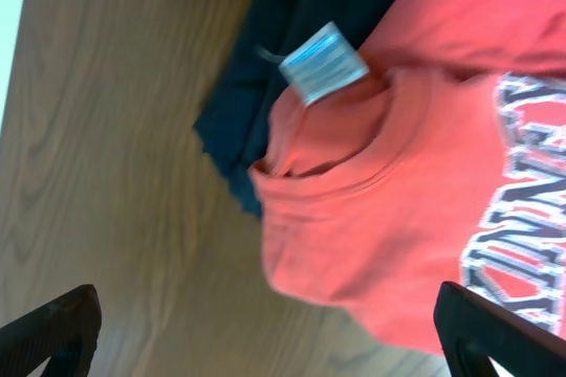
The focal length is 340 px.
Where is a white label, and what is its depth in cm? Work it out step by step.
Position in the image: (323, 67)
Opposite edges: (296, 89), (350, 46)
Apparent span = √((350 − 296)² + (89 − 46)²) = 69 px
Physical span ≈ 3.5 cm
Depth = focal length × physical span ÷ apparent span = 340 × 3.5 ÷ 69 = 17.2 cm
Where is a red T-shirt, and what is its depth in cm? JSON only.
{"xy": [428, 177], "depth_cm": 17.6}
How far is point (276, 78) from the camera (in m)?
0.250
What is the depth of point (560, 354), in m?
0.061
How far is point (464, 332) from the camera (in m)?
0.081
